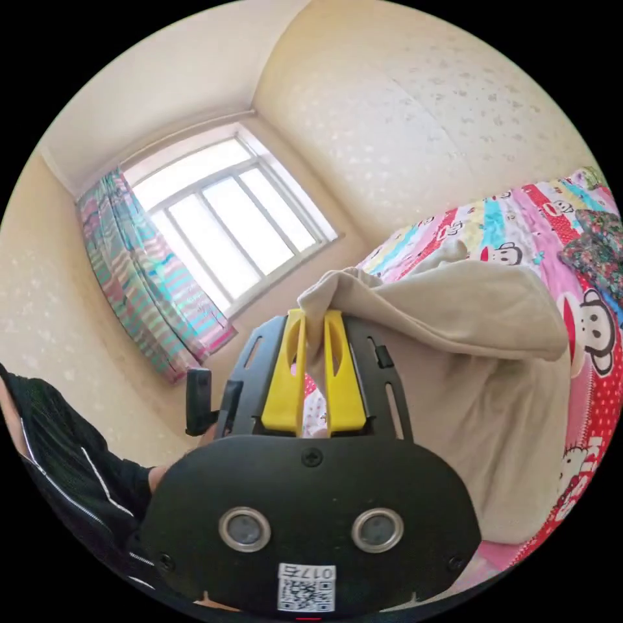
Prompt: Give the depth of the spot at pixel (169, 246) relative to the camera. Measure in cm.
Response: 102.5

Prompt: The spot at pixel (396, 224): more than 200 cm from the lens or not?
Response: no

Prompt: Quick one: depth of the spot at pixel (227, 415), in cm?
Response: 6.1

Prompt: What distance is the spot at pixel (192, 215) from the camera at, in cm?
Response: 132.1

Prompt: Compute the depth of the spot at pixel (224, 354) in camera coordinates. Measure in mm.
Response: 1283

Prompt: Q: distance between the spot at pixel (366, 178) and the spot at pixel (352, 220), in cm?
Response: 51.5

